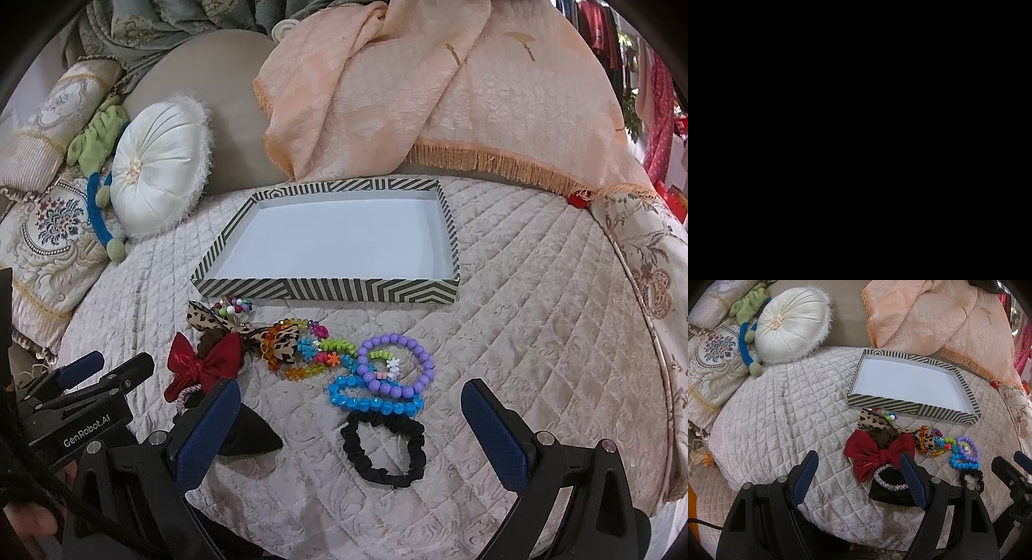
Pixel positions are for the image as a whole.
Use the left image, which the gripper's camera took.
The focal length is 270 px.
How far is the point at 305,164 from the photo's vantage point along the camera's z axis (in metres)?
0.493

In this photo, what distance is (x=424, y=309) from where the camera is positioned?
0.872 ft

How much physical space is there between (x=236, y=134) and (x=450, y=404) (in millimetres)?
688

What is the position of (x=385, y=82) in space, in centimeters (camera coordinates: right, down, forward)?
(7.2, -40.3, 35.1)

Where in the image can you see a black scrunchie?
(351, 441)

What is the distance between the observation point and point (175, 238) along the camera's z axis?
1.594 ft

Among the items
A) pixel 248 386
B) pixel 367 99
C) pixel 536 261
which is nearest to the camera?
pixel 248 386

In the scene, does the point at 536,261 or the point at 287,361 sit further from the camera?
the point at 536,261

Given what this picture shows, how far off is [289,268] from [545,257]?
350 mm

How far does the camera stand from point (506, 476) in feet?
0.204

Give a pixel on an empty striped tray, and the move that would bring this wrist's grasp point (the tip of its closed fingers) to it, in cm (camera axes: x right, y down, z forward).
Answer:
(326, 291), offset (-2.1, -5.2, 14.7)

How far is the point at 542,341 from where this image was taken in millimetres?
213

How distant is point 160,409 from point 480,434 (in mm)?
312

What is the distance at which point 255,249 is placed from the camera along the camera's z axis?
37.9 centimetres

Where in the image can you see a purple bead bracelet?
(404, 342)

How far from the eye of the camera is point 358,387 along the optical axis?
8.68 inches

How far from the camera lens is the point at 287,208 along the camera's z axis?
0.444 meters

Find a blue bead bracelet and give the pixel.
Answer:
(369, 403)

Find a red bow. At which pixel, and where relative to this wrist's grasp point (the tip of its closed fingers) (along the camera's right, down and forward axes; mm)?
[206, 361], offset (-136, 18, 99)

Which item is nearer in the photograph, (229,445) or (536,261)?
(229,445)

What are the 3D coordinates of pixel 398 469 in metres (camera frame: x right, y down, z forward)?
(0.039, 0.123, 0.170)

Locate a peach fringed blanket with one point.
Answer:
(451, 77)

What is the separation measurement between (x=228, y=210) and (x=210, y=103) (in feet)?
1.010
